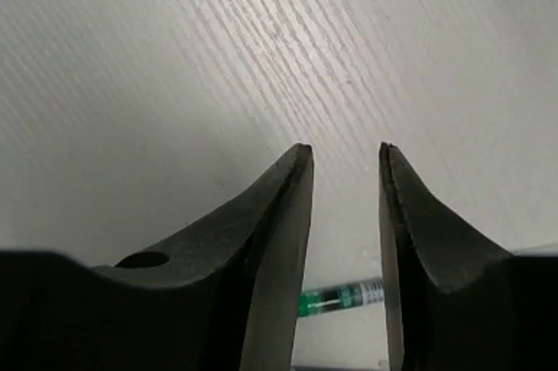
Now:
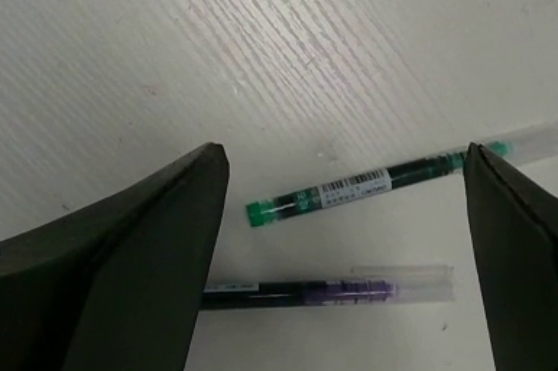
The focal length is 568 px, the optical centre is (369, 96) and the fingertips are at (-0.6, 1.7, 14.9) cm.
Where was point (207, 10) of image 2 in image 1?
[281, 112]
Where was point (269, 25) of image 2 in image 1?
[335, 130]
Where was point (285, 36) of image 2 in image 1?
[348, 142]
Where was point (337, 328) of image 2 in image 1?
out of view
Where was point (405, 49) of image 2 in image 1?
[452, 162]
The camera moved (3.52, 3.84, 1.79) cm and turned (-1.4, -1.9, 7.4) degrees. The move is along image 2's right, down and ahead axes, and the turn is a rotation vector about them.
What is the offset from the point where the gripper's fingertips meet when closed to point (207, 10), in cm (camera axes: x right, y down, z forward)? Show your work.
In image 1: (281, 112)
Lens distortion: small
With the camera's turn undone = (281, 112) rotated by (1.4, 1.9, -7.4) degrees = (302, 108)
Shift in y = 108 − 10 = 98 px
Pixels from centre = 108 − 96 = 12 px
Depth = (focal length × move down − pixels from centre × move ahead) ÷ shift = (568 × 3.84 − 12 × 1.79) ÷ 98 = (2181.12 − 21.48) ÷ 98 = 2159.64 ÷ 98 = 22.0 cm
Right of the camera = (x − centre x) × depth ÷ focal length = (207 − 369) × 22.0 ÷ 568 = -6.3 cm
Down from the camera = (y − centre y) × depth ÷ focal length = (10 − 96) × 22.0 ÷ 568 = -3.3 cm
From the fingertips = (right, down, depth) − fingertips = (-6.3, -3.3, 22.0) − (-0.6, 1.7, 14.9) = (-5.7, -5.0, 7.1) cm
If I closed now, would that point be between the fingertips? no
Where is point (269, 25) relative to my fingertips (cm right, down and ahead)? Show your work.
In image 1: (335, 130)
Lens distortion: small
With the camera's turn undone = (335, 130) rotated by (1.4, 1.9, -7.4) degrees = (358, 119)
Shift in y = 119 − 25 = 94 px
Pixels from centre = 119 − 96 = 23 px
Depth = (focal length × move down − pixels from centre × move ahead) ÷ shift = (568 × 3.84 − 23 × 1.79) ÷ 94 = (2181.12 − 41.17) ÷ 94 = 2139.95 ÷ 94 = 22.8 cm
Right of the camera = (x − centre x) × depth ÷ focal length = (269 − 369) × 22.8 ÷ 568 = -4.0 cm
Down from the camera = (y − centre y) × depth ÷ focal length = (25 − 96) × 22.8 ÷ 568 = -2.9 cm
From the fingertips = (right, down, depth) − fingertips = (-4.0, -2.9, 22.8) − (-0.6, 1.7, 14.9) = (-3.4, -4.6, 7.9) cm
If I closed now, would that point be between the fingertips? no
